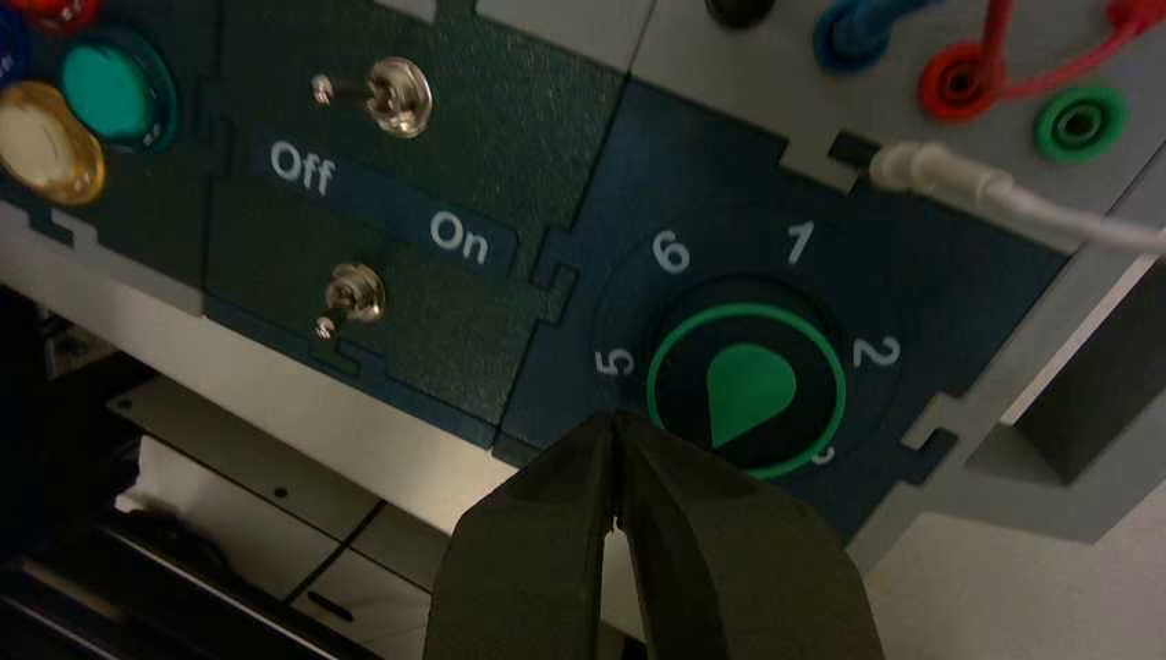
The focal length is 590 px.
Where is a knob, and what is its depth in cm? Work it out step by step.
Location: (354, 294)
Endpoints: (325, 296), (381, 315)
Span in pixels = √((381 - 325)² + (315 - 296)²) = 59 px
True span ≈ 1.5 cm
Depth = focal length × true span / span in pixels = 590 × 1.5 / 59 = 15.0 cm
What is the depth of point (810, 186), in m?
0.126
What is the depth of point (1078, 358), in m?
0.148
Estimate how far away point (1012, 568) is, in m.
0.243
